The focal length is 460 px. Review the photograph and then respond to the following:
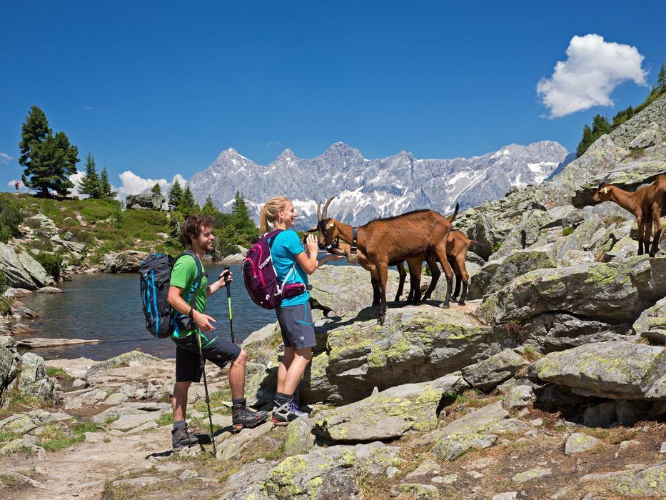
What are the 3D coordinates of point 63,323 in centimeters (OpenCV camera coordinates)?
(-1670, 459, 2847)

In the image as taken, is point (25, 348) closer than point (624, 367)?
No

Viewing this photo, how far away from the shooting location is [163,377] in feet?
50.5

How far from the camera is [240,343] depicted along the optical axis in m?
21.5

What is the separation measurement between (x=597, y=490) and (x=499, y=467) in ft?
3.43

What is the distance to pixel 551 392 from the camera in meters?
6.26

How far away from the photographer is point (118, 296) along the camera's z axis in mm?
41860

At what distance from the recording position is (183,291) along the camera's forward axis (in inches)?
271

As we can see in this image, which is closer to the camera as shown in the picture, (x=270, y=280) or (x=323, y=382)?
(x=270, y=280)

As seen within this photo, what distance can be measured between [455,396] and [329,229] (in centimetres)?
372

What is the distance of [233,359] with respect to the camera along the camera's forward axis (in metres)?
7.33

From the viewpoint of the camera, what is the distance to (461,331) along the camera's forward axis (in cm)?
813

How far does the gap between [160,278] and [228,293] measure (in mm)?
1774

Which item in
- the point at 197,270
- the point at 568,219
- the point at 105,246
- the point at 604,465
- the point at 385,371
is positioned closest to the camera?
the point at 604,465

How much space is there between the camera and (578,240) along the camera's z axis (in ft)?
51.4

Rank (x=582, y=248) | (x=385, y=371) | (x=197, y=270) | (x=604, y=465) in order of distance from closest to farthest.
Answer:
(x=604, y=465) → (x=197, y=270) → (x=385, y=371) → (x=582, y=248)

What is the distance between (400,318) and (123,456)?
17.8 ft

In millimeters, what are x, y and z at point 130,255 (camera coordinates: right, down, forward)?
(-32057, 864, 72754)

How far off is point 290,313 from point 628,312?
5.58 m

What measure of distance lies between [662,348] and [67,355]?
22.0m

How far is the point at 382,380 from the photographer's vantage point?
8.49m

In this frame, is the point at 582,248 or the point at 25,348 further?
the point at 25,348

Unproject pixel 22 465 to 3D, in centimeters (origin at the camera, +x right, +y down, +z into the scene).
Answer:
(-493, 342, 728)
